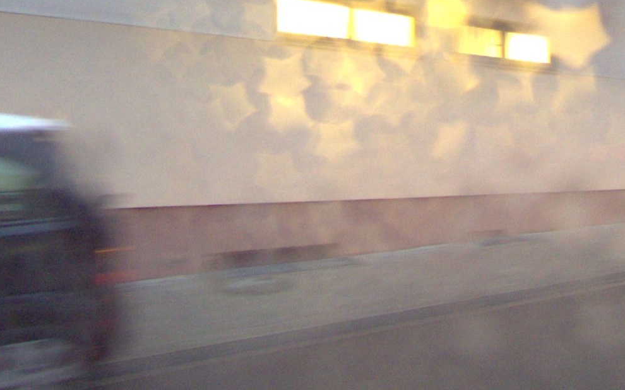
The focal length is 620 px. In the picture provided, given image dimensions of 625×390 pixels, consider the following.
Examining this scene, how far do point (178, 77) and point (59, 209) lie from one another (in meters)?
3.67

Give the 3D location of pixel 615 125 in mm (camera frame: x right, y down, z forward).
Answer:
(5224, -1129, 10224)

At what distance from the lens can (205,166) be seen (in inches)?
279

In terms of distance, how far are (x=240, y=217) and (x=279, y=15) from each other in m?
2.34

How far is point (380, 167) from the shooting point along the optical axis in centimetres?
813

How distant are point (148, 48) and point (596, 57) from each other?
24.0 ft

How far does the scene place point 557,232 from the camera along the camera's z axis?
9152 millimetres

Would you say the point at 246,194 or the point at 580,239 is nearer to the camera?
the point at 246,194

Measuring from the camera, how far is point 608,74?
10.1 metres

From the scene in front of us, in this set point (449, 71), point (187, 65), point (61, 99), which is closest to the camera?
point (61, 99)

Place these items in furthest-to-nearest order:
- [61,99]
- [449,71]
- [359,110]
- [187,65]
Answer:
[449,71] > [359,110] > [187,65] > [61,99]

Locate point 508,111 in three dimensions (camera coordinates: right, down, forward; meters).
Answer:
(2.95, -1.20, 9.08)

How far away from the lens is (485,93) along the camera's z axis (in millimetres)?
8857

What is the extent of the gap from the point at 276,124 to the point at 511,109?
12.7 feet

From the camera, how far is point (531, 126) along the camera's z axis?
934cm

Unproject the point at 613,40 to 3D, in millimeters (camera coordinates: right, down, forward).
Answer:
(5213, -2548, 10133)

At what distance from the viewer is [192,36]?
6897mm

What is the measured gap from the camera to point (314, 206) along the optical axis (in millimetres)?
7754

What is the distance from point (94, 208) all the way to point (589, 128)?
8664 millimetres

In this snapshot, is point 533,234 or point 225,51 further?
point 533,234

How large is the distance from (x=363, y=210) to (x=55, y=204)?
494 cm

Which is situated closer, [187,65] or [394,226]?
[187,65]

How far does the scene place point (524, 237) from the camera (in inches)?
351
